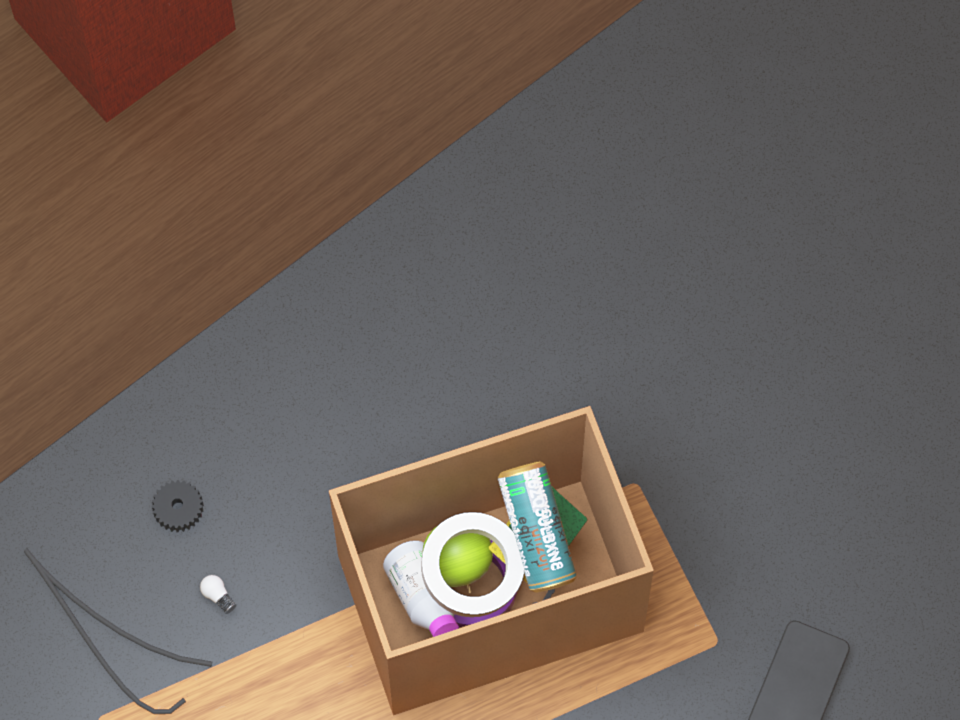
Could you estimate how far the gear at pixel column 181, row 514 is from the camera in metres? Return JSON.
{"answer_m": 3.47}
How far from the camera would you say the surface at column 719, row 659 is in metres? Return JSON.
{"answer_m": 3.42}
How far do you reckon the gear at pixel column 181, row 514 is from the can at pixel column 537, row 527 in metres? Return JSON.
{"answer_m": 0.47}
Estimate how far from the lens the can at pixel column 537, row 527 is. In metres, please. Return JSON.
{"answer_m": 3.24}
